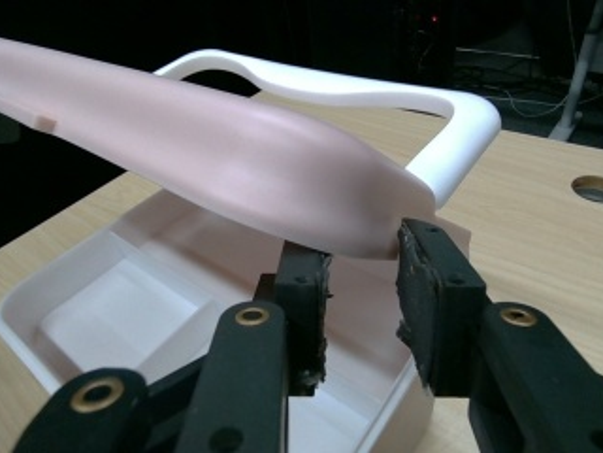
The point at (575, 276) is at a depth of 34.1 centimeters.
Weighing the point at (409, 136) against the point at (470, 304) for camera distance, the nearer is the point at (470, 304).
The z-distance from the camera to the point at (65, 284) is 26.6 centimeters.
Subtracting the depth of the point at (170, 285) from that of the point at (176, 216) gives 4.4 centimeters.
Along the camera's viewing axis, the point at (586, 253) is 35.7 centimeters out.
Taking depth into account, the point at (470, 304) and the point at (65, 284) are 26.5 centimeters apart.
